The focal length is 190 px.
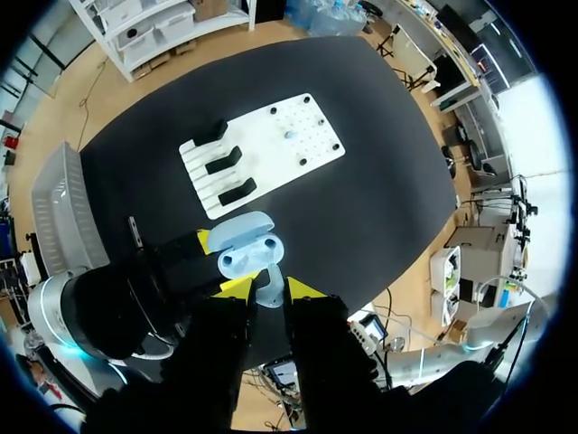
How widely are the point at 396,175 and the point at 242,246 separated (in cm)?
41.9

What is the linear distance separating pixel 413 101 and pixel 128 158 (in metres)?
0.79

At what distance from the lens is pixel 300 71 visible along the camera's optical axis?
36.1cm

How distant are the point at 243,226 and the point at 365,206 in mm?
326

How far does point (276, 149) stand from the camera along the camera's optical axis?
343mm

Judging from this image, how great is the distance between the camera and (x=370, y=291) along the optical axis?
37.2 cm

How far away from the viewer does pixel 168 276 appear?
12.21 inches

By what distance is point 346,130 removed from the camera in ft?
1.22

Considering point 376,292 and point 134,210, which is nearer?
point 134,210

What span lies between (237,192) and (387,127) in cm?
39.9

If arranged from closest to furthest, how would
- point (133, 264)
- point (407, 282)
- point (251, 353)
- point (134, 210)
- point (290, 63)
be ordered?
1. point (133, 264)
2. point (134, 210)
3. point (251, 353)
4. point (290, 63)
5. point (407, 282)

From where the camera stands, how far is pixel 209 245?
12.4 centimetres

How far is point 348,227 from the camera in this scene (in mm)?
367

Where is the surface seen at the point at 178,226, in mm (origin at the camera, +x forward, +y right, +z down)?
(318, -181, 29)

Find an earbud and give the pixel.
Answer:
(267,292)

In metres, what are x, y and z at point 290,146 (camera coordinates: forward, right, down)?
(0.346, 0.025, -0.120)

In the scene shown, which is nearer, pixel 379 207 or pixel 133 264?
pixel 133 264

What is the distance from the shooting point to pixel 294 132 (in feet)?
1.14
